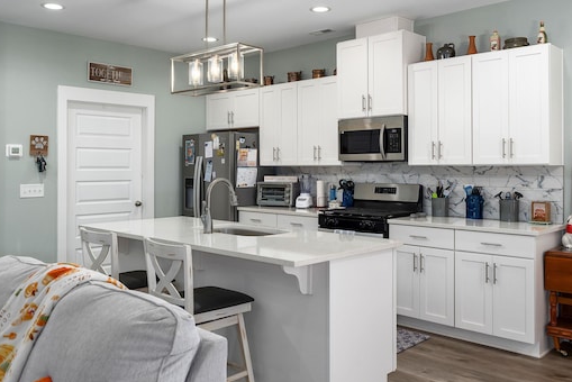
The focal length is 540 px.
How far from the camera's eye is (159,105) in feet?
19.7

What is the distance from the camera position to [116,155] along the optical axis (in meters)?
5.75

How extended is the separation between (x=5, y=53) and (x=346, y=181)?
3352 mm

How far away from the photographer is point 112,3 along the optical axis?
14.5 ft

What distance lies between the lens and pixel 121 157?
19.0ft

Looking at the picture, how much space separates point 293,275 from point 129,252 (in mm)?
1677

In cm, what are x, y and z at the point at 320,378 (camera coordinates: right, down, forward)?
(18, 95, 270)

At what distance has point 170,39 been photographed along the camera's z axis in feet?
18.4

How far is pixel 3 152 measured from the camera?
495cm

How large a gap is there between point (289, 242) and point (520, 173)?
2191mm

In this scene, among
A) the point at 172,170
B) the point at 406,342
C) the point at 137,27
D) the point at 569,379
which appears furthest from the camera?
the point at 172,170

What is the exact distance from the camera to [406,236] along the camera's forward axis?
4236 millimetres

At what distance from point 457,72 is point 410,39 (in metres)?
0.55

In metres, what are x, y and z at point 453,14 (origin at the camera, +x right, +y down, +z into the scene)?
(1.43, -1.51, 4.55)

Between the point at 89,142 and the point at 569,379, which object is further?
the point at 89,142

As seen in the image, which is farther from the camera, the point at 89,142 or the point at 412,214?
the point at 89,142

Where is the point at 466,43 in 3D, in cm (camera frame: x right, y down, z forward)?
(152, -124, 448)

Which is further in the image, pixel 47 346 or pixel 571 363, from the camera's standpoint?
pixel 571 363

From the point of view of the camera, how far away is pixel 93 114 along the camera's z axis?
5595 millimetres

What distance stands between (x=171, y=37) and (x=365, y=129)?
224 cm

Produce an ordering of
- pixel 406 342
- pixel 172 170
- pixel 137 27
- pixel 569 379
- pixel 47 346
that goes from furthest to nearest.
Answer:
pixel 172 170, pixel 137 27, pixel 406 342, pixel 569 379, pixel 47 346

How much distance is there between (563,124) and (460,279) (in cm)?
139

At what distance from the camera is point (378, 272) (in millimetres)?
2934
